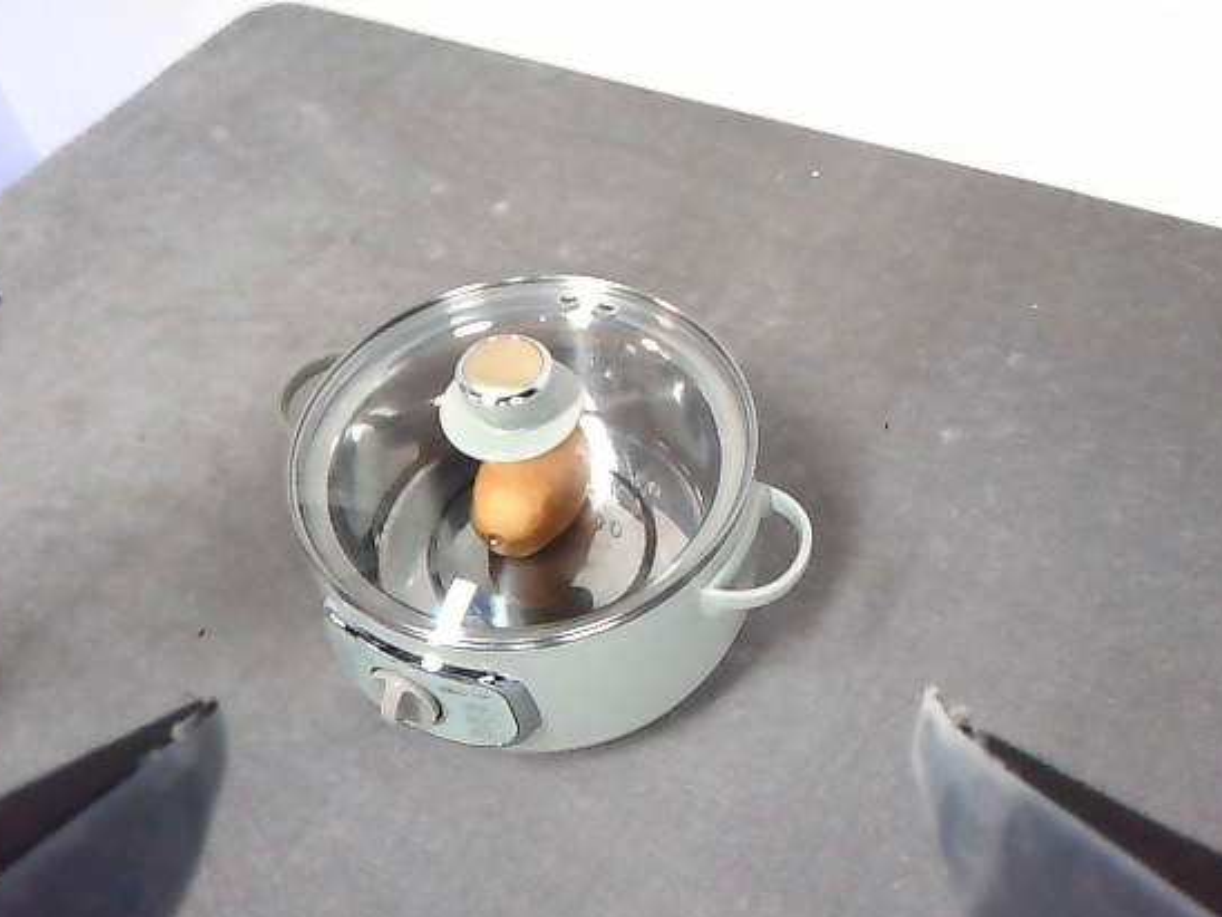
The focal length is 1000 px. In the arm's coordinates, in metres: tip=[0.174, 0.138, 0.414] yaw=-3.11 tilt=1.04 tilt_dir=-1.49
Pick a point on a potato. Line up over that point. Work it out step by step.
Potato: pixel (529, 498)
Going straight down, the gripper lands: below the picture
Error right in the picture ≈ -0.051 m
Error up in the picture ≈ 0.280 m
Picture right, in the arm's axes = (cos(yaw), sin(yaw)) = (cos(-3.11), sin(-3.11)) = (-1.000, -0.032)
Picture up, in the arm's axes = (-sin(yaw), cos(yaw)) = (0.032, -1.000)
Move = error right × picture right + error up × picture up = -0.051 × (-1.000, -0.032) + 0.280 × (0.032, -1.000) = (0.060, -0.278) m
New position = tip + move = (0.174, 0.138) + (0.060, -0.278) = (0.234, -0.140) m
Length of the move = √(0.060² + (-0.278)²) = 0.284 m
Lined up to begin with (within 0.02 m)? 0.284 ≥ 0.02, so no
